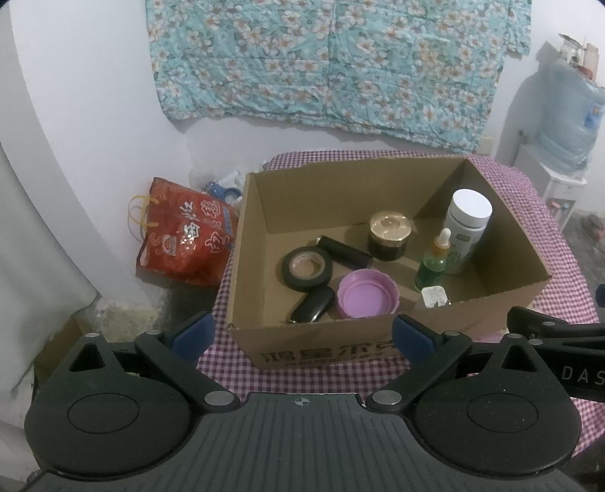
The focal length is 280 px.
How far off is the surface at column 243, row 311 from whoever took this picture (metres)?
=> It's 0.249 m away.
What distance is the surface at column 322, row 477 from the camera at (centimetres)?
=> Around 3.7 cm.
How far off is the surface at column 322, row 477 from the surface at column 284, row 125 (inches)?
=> roughly 40.4 in
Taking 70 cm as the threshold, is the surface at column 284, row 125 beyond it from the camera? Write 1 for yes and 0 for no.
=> 1
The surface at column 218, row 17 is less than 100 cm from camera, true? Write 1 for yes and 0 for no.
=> 1
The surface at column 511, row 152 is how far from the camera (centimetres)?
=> Roughly 91.5 cm.
